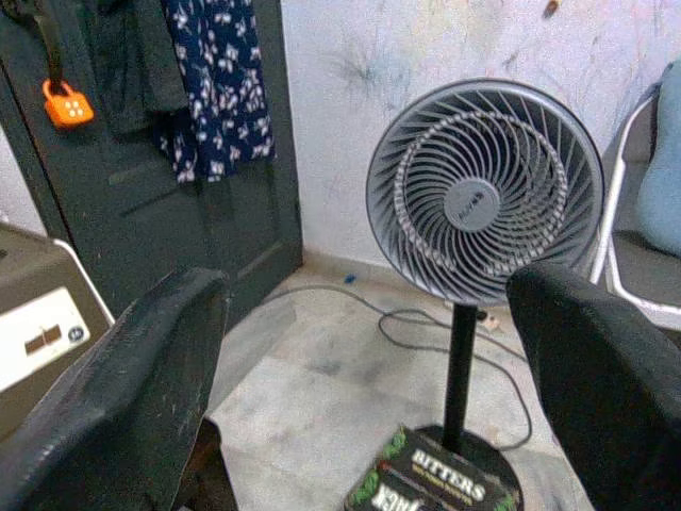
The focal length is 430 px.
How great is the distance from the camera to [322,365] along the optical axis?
1148 mm

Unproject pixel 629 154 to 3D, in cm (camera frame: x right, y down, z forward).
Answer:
(61.5, -20.8, 91.9)

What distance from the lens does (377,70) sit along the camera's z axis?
3.924ft

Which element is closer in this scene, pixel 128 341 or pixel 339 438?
pixel 128 341

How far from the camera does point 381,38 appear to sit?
1154mm

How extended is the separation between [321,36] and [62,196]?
2.657 feet

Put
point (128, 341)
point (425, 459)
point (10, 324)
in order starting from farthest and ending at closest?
point (425, 459)
point (10, 324)
point (128, 341)

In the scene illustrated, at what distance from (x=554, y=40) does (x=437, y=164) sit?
735mm

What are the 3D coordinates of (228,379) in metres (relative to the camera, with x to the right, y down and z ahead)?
(-0.293, 0.329, 1.114)

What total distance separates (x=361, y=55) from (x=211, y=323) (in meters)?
1.244

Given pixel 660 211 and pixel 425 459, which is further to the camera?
pixel 660 211

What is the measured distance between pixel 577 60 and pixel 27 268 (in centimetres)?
111.7

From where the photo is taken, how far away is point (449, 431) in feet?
2.566

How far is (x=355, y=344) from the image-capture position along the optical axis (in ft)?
3.974

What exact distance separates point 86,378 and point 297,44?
1.360 metres

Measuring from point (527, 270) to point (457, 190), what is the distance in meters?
0.395

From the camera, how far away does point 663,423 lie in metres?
0.058

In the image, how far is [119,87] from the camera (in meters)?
0.831

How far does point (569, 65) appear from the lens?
99.8cm

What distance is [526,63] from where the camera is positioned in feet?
3.392

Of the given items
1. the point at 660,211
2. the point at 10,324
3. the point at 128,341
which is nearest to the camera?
the point at 128,341

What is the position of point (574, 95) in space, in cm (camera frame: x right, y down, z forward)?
(55.0, -37.2, 101.7)

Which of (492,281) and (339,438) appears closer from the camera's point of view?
(492,281)
